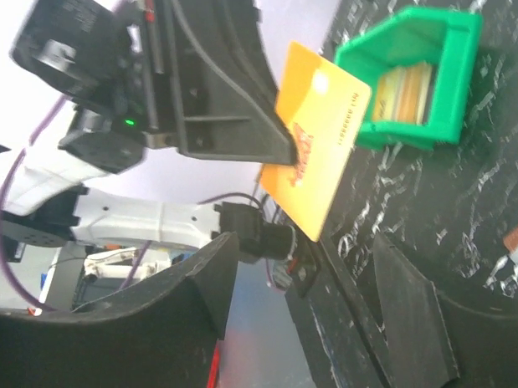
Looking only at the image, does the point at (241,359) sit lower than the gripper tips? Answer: Yes.
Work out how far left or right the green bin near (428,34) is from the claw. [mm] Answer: 130mm right.
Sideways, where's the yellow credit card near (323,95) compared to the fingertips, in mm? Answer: 14mm right.
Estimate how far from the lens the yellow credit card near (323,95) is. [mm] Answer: 158mm.
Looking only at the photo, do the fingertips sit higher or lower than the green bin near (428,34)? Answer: Lower.
